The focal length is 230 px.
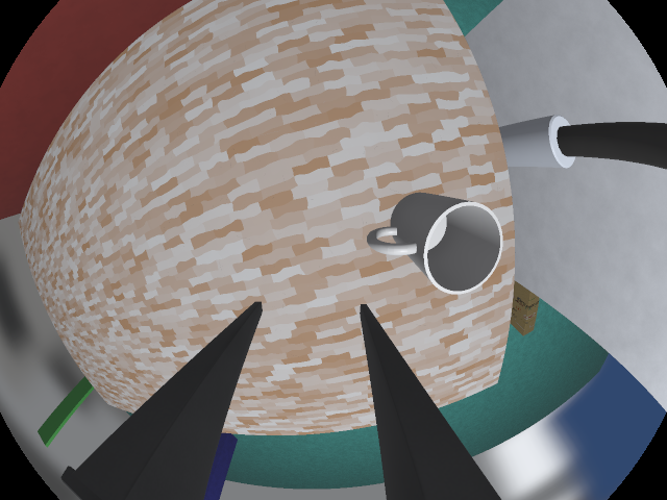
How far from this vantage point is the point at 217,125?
0.776 feet

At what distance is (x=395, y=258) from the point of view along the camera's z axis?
28.6 centimetres

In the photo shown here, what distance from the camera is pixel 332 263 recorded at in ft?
0.945

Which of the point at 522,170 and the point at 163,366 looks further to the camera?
the point at 522,170

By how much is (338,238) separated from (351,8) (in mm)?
321

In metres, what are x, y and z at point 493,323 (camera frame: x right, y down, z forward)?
(0.278, 0.127, 0.320)

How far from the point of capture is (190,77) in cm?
21.2

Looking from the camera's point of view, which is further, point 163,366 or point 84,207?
point 163,366

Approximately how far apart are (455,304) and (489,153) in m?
0.223

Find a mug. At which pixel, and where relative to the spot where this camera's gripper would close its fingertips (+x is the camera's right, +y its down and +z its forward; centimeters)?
(451, 244), offset (15.1, -3.9, 12.4)

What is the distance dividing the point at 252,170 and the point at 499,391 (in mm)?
2812

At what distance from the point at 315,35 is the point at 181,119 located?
20.7 centimetres

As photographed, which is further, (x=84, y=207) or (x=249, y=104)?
(x=84, y=207)

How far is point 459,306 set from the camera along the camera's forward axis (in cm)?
30.8

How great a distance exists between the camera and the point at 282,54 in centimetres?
21.0

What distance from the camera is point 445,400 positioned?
37.9 centimetres

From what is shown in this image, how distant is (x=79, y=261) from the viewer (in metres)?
0.297

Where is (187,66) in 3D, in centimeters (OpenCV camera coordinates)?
(-20.8, -26.1, 20.5)
